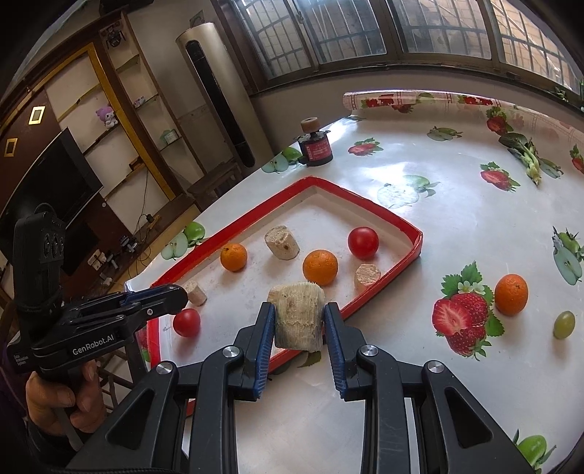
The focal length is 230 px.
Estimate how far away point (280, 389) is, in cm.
16.6
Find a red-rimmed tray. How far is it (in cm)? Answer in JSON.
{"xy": [311, 196], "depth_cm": 34.1}
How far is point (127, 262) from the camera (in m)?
1.402
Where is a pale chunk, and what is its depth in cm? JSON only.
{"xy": [280, 241], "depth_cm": 24.7}
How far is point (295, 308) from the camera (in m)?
0.114
